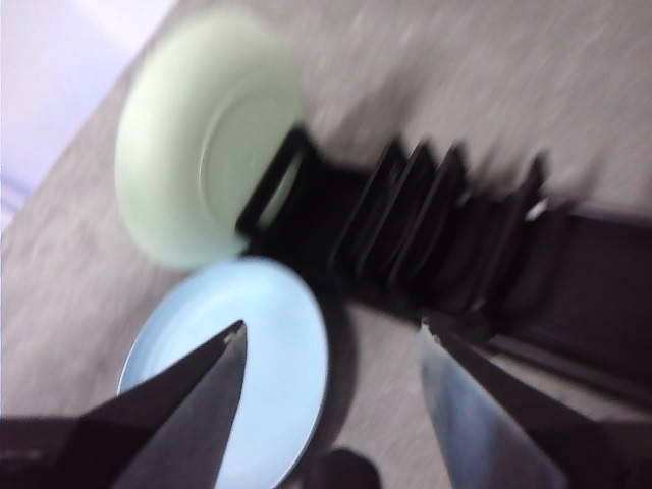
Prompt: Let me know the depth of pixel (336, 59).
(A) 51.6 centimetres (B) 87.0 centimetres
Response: A

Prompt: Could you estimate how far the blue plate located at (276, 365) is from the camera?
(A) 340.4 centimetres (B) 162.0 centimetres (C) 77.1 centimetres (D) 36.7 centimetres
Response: D

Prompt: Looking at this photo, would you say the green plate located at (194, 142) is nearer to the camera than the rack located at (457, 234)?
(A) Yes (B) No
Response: A

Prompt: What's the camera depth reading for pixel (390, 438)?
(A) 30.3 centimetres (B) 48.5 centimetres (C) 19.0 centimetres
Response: A

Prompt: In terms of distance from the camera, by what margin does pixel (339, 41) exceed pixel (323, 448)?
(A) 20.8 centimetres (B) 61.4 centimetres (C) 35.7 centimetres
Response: A

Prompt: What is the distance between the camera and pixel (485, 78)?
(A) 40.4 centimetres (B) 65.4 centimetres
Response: A

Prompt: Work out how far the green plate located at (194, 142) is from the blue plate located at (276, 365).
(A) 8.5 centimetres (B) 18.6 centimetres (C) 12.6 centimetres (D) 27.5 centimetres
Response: B

